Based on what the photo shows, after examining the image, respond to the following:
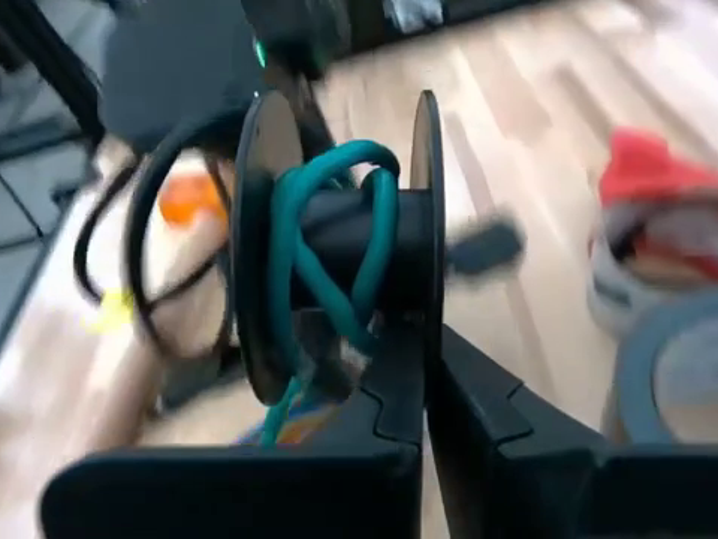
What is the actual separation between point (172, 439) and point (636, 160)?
0.33 meters

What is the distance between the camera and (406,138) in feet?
1.47

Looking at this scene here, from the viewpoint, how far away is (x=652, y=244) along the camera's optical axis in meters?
0.28

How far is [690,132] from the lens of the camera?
0.36 m

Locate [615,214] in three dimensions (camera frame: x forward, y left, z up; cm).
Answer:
(26.2, -14.1, 3.0)

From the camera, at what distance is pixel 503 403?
68 mm

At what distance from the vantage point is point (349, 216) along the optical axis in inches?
4.40

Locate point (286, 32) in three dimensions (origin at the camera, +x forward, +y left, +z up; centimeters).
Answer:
(21.7, 3.2, 10.7)

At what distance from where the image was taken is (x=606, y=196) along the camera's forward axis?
0.26m

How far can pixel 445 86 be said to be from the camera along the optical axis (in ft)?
1.60

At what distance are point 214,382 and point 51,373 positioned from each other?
5.89 inches

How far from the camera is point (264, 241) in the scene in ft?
0.35

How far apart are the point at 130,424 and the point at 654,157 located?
35.3cm

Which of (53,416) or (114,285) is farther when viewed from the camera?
(114,285)

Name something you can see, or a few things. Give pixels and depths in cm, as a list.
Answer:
- black spool [334, 246]: 11.1 cm

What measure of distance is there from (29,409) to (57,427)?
0.123 feet

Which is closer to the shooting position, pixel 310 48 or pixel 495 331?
pixel 310 48

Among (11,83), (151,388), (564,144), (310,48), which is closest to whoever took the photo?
(310,48)
